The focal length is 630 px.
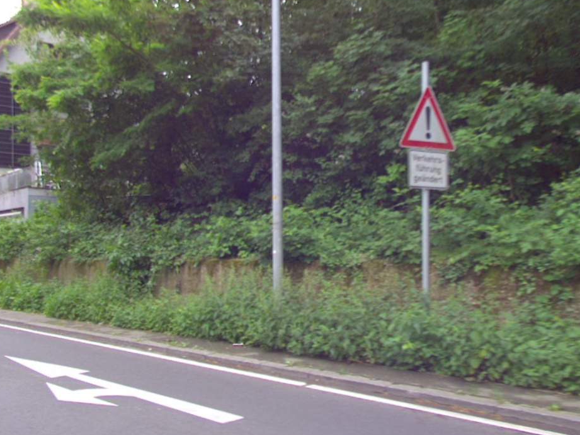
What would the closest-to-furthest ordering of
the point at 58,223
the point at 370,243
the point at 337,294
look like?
the point at 337,294, the point at 370,243, the point at 58,223

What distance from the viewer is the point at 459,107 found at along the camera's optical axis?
1038cm

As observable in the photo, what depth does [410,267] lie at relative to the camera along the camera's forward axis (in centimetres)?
859

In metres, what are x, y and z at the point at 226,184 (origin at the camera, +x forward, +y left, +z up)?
(13.90, 1.41, 0.70)

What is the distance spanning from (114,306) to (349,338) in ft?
19.9

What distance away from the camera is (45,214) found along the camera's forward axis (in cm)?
2082

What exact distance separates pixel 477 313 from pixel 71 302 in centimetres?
884

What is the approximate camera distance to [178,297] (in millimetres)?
11919

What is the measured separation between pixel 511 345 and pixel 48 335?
8089 mm

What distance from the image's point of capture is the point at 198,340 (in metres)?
9.73

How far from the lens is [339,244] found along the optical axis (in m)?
9.51

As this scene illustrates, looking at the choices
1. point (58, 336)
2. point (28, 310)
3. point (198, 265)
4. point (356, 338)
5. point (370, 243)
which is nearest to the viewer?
point (356, 338)

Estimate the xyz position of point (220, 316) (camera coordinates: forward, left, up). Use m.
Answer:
(9.47, 1.06, -1.47)

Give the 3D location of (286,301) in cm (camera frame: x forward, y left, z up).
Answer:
(864, 6, -113)

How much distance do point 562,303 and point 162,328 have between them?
633cm

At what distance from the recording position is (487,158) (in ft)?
30.5

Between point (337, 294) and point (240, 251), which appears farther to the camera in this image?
point (240, 251)

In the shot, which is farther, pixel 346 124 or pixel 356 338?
pixel 346 124

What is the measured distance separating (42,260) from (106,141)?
136 inches

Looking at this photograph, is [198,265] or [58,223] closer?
[198,265]

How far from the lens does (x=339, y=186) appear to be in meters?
11.6

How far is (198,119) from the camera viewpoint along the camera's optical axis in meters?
16.5

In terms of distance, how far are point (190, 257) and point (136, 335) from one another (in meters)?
2.15
